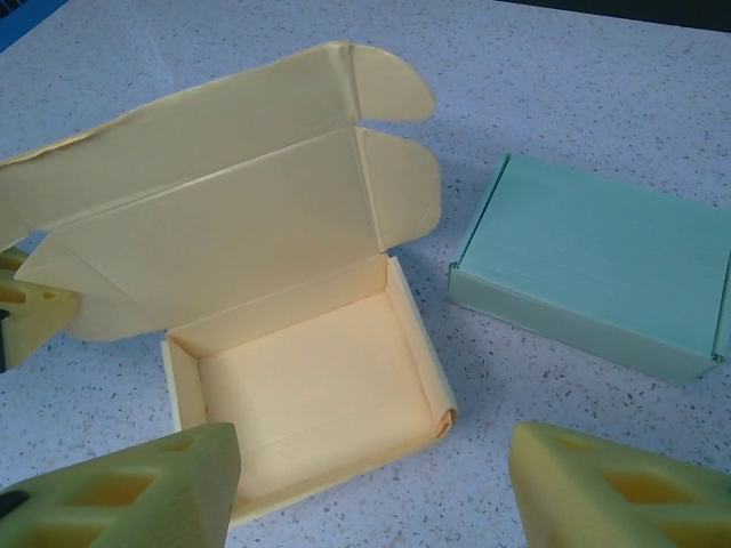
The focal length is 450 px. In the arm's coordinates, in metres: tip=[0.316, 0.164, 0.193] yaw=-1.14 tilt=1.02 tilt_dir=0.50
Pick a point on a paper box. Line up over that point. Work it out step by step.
Paper box: at (230, 216)
Going straight down, the gripper lands at: (409, 513)
Gap right in the picture ~ -0.073 m
Gap up in the picture ~ 0.116 m
Picture right, in the arm's axes = (cos(yaw), sin(yaw)) = (cos(-1.14), sin(-1.14)) = (0.418, -0.909)
Picture up, in the arm's axes = (-sin(yaw), cos(yaw)) = (0.909, 0.418)
Move = gap right * picture right + gap up * picture up = -0.073 * (0.418, -0.909) + 0.116 * (0.909, 0.418) = (0.075, 0.115) m
Goal = tip + move = (0.316, 0.164) + (0.075, 0.115) = (0.391, 0.279) m
Distance to move = sqrt(0.075**2 + 0.115**2) = 0.137 m
Already lined up (within 0.02 m)? 0.137 >= 0.02, so no
